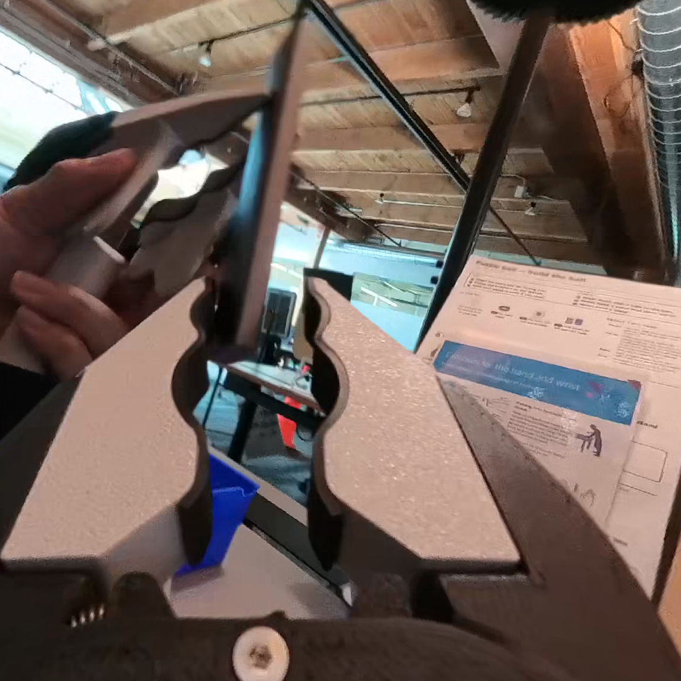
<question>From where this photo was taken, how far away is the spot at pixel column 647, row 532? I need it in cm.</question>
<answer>Around 49.6 centimetres</answer>
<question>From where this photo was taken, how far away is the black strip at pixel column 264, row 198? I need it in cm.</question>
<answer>Around 13.6 centimetres</answer>
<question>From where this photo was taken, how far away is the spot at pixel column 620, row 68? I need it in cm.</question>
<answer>Around 286.8 centimetres</answer>
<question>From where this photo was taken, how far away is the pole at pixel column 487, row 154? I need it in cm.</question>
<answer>Around 104.0 centimetres</answer>
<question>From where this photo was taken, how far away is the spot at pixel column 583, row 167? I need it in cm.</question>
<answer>Around 390.2 centimetres</answer>
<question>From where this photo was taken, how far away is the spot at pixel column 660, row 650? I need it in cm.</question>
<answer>Around 6.3 centimetres</answer>
